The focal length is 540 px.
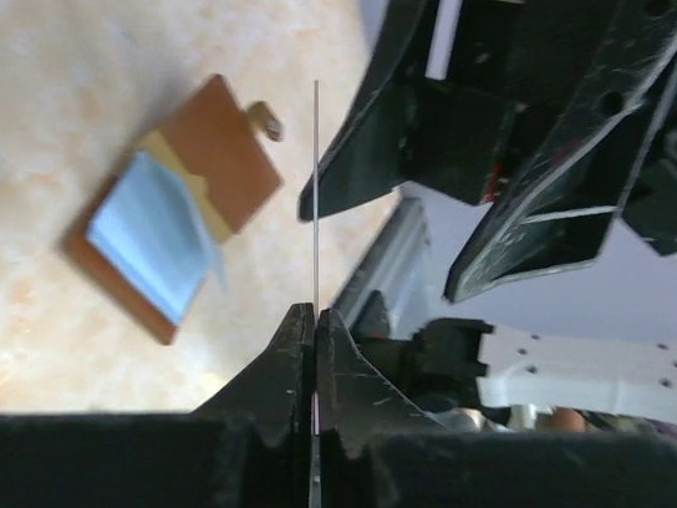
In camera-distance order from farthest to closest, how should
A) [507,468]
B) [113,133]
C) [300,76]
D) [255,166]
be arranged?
[300,76], [255,166], [113,133], [507,468]

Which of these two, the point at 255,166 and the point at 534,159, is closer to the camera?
the point at 534,159

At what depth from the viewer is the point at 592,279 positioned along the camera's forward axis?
30.37 inches

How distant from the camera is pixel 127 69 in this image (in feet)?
1.074

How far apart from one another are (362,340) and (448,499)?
0.573 m

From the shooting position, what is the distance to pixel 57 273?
284mm

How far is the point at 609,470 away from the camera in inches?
1.25

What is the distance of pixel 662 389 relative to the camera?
436 mm

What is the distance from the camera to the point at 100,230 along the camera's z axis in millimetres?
297

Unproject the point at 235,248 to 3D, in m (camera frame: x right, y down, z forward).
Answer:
(-0.082, -0.004, 0.424)

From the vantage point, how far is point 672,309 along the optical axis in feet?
2.420

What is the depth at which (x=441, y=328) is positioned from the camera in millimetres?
540

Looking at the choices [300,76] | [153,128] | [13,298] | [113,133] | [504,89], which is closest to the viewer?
[504,89]

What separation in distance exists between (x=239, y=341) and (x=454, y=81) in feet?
0.886

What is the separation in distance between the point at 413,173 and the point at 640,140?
99mm

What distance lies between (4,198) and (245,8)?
266 mm

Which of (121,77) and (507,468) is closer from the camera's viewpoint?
(507,468)

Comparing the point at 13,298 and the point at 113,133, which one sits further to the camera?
the point at 113,133

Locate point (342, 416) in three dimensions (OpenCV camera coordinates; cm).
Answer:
(0.1, 2.3, 7.6)

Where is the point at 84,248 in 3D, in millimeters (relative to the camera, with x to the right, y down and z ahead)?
(-142, -3, 292)

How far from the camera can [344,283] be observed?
1.970ft

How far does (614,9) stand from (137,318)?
11.37 inches

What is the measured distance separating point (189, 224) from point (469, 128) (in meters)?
0.207
